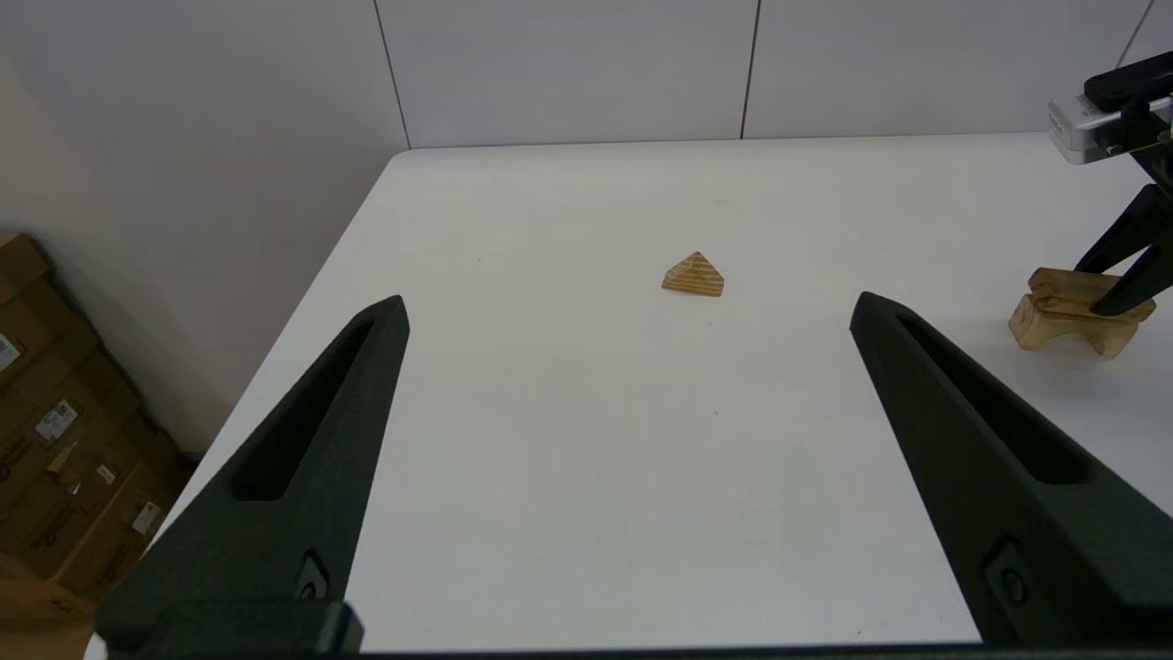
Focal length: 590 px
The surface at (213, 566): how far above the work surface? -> roughly 23.2 centimeters
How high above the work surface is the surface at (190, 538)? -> roughly 23.2 centimeters
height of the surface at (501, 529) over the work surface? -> roughly 0.0 centimeters
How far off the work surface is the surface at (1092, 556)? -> roughly 22.8 centimeters
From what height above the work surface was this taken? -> roughly 28.9 centimeters
